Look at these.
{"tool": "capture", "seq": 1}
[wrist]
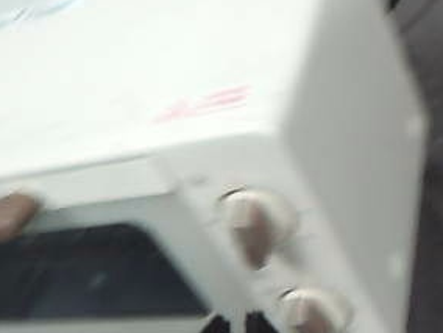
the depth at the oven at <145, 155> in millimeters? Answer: 318 mm
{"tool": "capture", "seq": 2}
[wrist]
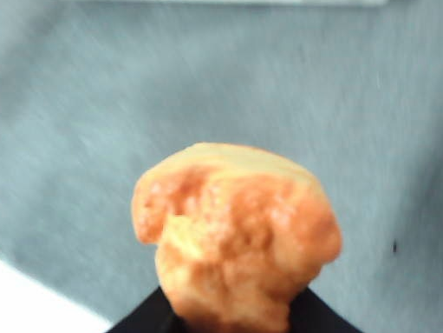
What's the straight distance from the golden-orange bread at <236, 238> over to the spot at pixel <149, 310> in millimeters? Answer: 27 mm
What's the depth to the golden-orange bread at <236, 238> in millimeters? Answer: 80 mm
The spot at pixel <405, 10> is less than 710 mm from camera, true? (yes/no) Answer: Yes
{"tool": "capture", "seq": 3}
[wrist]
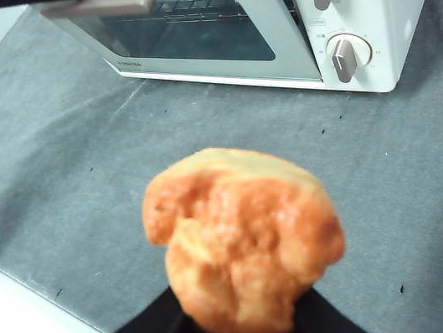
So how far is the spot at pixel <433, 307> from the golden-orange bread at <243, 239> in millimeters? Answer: 244 mm
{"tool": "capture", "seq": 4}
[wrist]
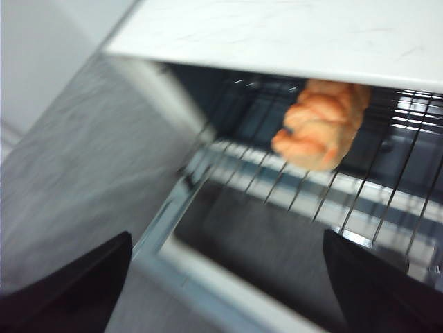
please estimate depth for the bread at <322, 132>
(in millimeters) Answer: 237 mm
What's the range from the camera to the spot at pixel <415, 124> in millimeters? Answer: 310 mm
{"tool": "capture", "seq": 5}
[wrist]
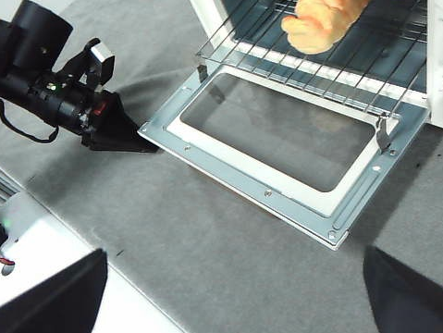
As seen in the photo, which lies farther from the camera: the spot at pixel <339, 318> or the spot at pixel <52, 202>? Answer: The spot at pixel <52, 202>
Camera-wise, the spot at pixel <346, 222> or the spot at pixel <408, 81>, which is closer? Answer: The spot at pixel <346, 222>
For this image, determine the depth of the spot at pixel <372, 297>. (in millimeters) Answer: 113 mm
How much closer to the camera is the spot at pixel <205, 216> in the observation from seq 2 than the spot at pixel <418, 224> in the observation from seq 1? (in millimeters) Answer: 399 mm
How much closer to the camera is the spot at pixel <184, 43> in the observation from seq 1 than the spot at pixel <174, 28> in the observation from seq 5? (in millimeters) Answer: 307 mm
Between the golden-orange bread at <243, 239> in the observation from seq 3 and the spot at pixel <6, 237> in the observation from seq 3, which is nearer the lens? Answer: The golden-orange bread at <243, 239> in the observation from seq 3
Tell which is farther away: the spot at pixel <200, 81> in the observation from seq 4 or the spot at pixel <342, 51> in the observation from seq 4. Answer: The spot at pixel <200, 81> in the observation from seq 4
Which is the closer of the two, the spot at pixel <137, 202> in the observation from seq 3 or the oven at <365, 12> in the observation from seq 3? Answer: The oven at <365, 12> in the observation from seq 3
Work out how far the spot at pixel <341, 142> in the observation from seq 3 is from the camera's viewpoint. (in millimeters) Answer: 353 mm
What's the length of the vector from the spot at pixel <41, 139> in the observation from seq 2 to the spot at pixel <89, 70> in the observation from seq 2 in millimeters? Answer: 91 mm
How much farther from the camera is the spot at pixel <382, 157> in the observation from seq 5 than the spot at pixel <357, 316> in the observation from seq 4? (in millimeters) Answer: 283 mm
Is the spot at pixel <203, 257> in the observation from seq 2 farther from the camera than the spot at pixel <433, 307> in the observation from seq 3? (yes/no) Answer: No
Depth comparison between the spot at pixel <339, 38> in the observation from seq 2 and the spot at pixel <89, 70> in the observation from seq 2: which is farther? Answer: The spot at pixel <89, 70> in the observation from seq 2
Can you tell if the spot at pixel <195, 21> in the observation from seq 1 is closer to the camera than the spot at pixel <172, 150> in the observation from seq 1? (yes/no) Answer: No
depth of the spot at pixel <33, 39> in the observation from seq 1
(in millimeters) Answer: 474 mm
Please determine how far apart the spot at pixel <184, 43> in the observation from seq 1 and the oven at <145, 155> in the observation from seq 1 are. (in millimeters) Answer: 84 mm
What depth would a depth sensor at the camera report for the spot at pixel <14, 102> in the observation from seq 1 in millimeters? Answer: 413 mm
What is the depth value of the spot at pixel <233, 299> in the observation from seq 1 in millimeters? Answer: 386 mm
